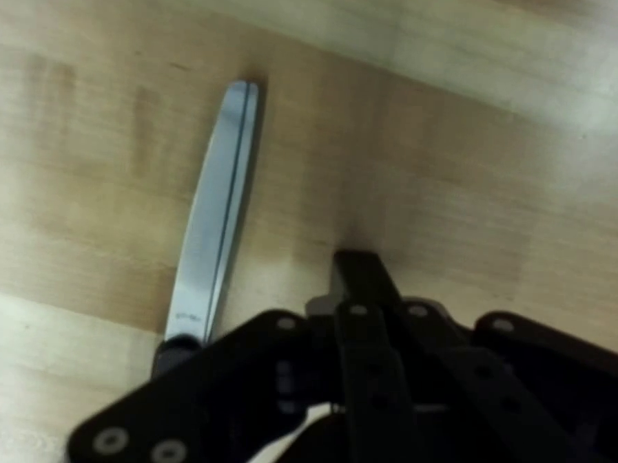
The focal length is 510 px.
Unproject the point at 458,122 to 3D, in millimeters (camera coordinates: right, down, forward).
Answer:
(45, -33, 158)

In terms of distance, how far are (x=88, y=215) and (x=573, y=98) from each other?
0.504ft

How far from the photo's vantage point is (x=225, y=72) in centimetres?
14.6

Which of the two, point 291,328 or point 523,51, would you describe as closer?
point 291,328

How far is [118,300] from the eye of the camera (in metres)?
0.166

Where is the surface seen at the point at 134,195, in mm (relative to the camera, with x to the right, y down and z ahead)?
(-55, -11, 155)

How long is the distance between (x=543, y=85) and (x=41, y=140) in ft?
0.497

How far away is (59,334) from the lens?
6.60 inches

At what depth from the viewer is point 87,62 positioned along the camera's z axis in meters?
0.141

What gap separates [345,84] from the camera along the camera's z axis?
0.496 ft

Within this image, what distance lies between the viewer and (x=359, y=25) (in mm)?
146

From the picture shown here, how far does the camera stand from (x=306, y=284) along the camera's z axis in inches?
6.73

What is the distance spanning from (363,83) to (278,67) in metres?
0.026

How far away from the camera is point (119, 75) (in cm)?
14.3

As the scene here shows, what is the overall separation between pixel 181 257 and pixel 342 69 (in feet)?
0.250

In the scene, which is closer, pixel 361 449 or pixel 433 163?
pixel 361 449

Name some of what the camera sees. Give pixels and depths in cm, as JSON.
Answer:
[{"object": "tabletop", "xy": [517, 177], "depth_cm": 16.6}]
